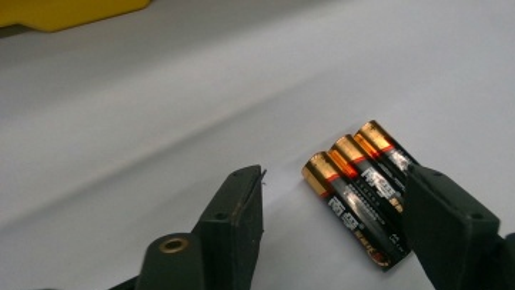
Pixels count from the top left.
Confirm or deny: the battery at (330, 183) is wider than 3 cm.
No.

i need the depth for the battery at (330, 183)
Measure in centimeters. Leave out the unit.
12.0

